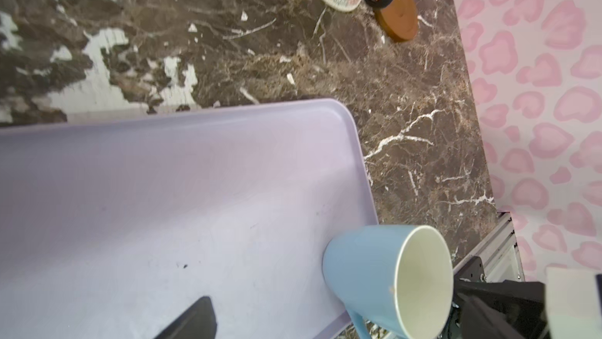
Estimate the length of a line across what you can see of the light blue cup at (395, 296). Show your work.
True span ≈ 10.4 cm
Edge pixels: (353, 321), (451, 265)
Span in the image = √((451 − 353)² + (321 − 265)²) = 113 px
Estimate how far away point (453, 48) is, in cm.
54.4
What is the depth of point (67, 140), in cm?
16.1
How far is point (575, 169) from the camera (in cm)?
53.5
